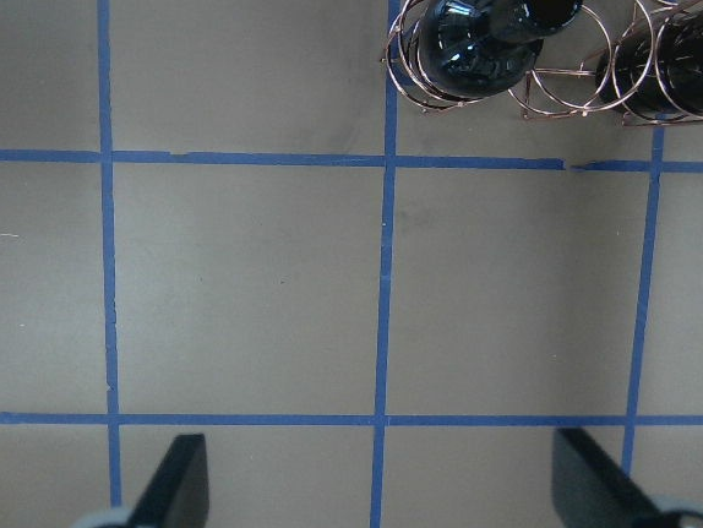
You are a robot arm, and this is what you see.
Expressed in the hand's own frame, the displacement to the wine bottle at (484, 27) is 3 inches right, 6 inches up and 6 inches forward.
